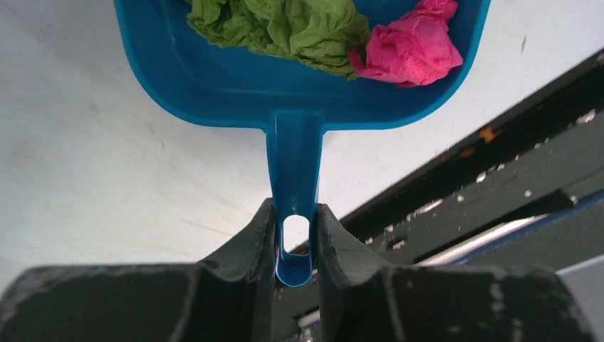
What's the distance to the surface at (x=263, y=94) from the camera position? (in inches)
5

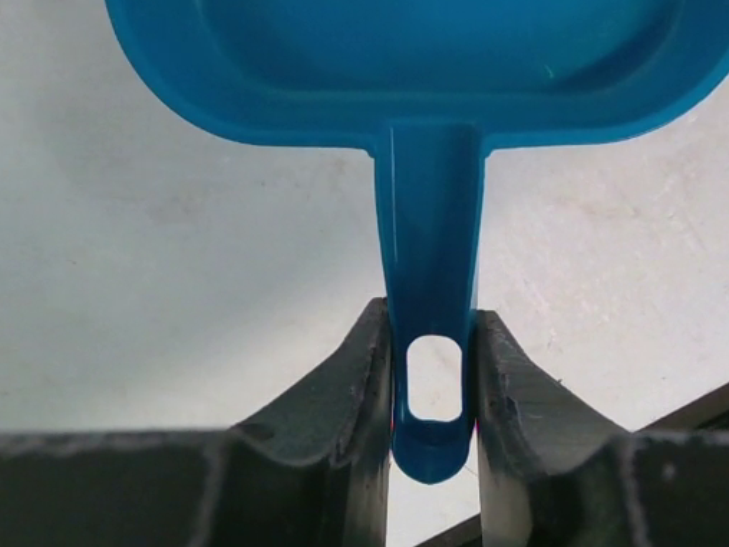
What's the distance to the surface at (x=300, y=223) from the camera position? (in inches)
9

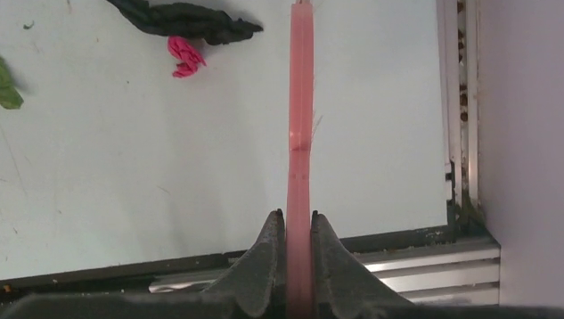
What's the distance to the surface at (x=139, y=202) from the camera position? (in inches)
16

